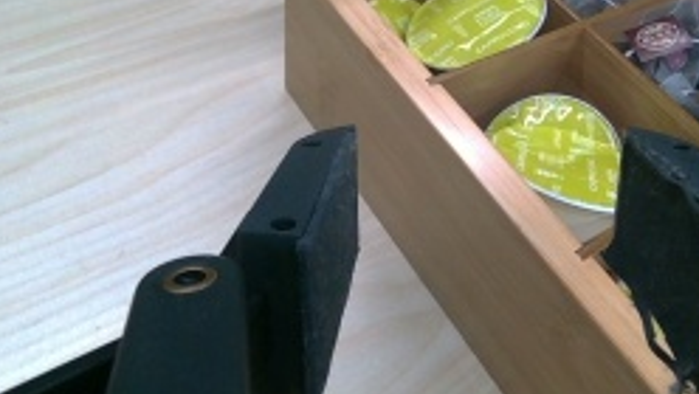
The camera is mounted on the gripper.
In this image, the depth of the spot at pixel 23,282 is roughly 224 mm.
The z-distance from the camera to the spot at pixel 638,21 is 224 mm.
Measured from the camera, the spot at pixel 294,113 is 273 mm away.
Given the spot at pixel 43,358 and the spot at pixel 249,105, the farther one from the lens is the spot at pixel 249,105.
The vector from the spot at pixel 249,105 to the spot at pixel 638,21 has a length of 167 mm.
In this image, the depth of the spot at pixel 429,353 is roughly 217 mm.
